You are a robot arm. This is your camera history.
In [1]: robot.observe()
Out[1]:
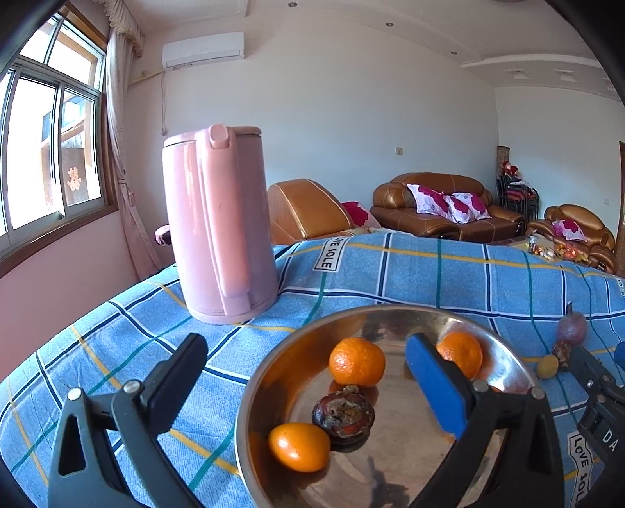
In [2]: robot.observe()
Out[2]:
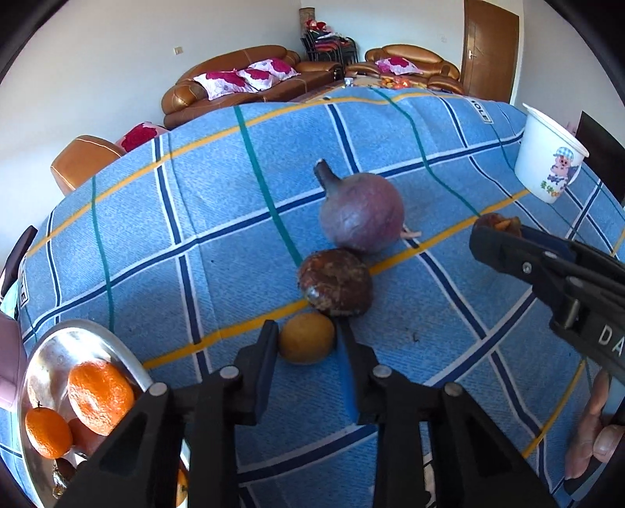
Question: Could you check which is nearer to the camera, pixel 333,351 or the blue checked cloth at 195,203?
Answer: pixel 333,351

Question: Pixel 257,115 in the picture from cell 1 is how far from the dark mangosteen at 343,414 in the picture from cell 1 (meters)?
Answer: 2.43

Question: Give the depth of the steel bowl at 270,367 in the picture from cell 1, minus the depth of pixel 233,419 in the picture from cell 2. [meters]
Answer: 0.11

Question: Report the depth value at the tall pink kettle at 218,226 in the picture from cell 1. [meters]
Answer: 0.18

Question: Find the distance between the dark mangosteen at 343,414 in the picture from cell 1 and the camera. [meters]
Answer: 0.14

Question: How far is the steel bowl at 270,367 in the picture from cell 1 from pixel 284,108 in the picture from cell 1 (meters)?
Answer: 2.44

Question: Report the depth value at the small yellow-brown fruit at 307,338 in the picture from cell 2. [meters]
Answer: 0.11

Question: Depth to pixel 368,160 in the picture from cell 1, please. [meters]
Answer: 2.40

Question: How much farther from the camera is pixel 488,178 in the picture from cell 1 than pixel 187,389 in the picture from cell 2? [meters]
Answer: 2.86

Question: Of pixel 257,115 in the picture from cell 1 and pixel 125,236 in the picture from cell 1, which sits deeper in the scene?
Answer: pixel 257,115 in the picture from cell 1

